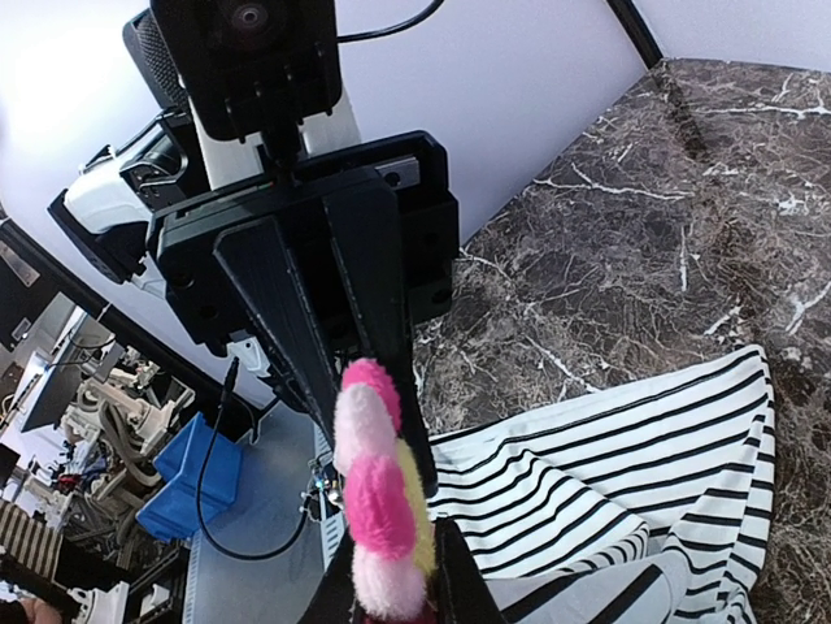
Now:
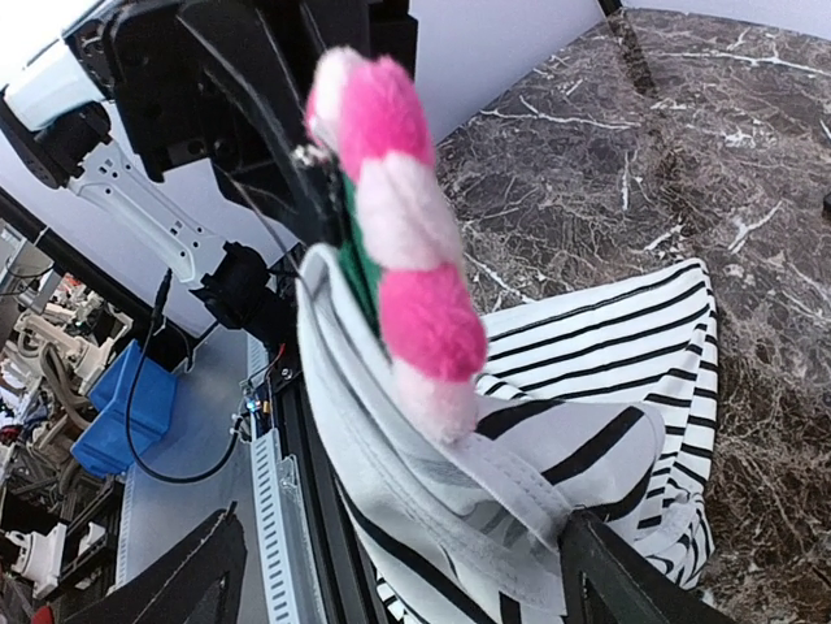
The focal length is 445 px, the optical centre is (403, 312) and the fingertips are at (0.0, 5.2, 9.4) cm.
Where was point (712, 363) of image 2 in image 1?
[769, 454]
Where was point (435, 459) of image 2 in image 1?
out of view
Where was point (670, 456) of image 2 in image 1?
[726, 548]
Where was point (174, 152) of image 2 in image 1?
[234, 335]
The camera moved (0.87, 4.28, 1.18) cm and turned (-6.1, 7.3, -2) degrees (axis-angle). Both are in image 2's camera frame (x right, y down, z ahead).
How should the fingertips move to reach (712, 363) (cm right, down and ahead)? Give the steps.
In image 1: (769, 454)
Lens distortion: too large to triangulate
Depth ≈ 23.7 cm
Right of the camera ≈ 19.8 cm
Down from the camera ≈ 3.2 cm
Offset = (right, down, depth) − fingertips = (19.8, 3.2, 23.7) − (0.0, 5.2, 9.4) = (19.8, -2.0, 14.3) cm
If I closed now, would that point be between the fingertips? no
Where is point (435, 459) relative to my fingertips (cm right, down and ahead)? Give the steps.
In image 1: out of view, so can't triangulate
Depth ≈ 7.5 cm
Right of the camera = (x − centre x) × depth ÷ focal length = (435 − 403) × 7.5 ÷ 445 = 0.5 cm
Down from the camera = (y − centre y) × depth ÷ focal length = (459 − 312) × 7.5 ÷ 445 = 2.5 cm
Offset = (right, down, depth) − fingertips = (0.5, 2.5, 7.5) − (0.0, 5.2, 9.4) = (0.5, -2.7, -1.9) cm
If I closed now, would that point be between the fingertips? no
